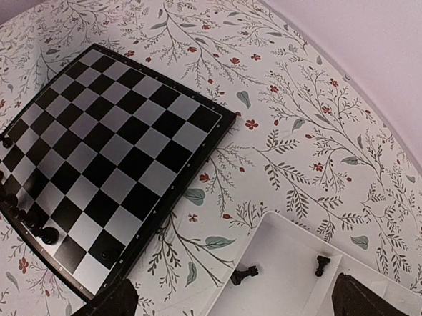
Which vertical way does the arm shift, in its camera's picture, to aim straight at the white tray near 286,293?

Down

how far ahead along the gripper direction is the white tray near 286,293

Approx. 9.9 cm

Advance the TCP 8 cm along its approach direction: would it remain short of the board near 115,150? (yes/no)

Yes

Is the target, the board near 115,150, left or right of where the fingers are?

Left

